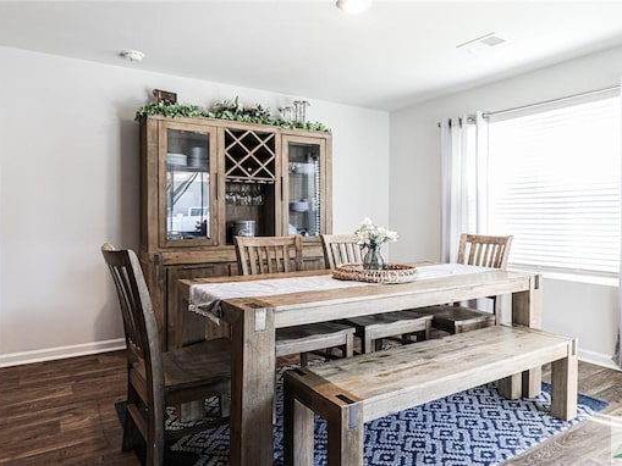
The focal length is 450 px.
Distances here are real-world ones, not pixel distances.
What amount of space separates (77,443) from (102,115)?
8.28ft

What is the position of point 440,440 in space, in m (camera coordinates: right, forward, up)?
(0.64, 2.21, -1.03)

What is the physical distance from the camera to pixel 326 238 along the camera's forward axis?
3.16m

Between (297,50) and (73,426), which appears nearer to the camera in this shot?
(73,426)

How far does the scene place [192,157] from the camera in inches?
145

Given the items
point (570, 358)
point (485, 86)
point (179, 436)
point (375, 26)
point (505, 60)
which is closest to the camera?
point (179, 436)

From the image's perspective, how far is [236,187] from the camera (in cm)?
401

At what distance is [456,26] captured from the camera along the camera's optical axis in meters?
2.88

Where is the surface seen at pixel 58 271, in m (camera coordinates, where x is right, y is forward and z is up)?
(-1.95, 3.64, -0.30)

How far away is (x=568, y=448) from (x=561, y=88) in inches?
107

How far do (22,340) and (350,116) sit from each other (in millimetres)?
3668

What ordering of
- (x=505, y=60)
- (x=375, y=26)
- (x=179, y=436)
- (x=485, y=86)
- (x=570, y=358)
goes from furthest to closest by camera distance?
(x=485, y=86) → (x=505, y=60) → (x=375, y=26) → (x=570, y=358) → (x=179, y=436)

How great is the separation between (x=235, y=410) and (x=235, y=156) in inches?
99.5

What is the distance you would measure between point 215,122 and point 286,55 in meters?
0.79

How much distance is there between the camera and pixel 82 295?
147 inches

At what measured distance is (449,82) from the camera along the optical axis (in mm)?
4109

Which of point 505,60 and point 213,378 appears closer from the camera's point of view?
point 213,378

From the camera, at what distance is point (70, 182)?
12.0 feet

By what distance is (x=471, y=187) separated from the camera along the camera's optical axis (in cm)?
420

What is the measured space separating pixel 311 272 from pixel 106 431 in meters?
1.36

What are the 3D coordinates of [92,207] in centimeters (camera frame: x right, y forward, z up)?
(-174, 374, 20)

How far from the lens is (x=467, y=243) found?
3.63 m
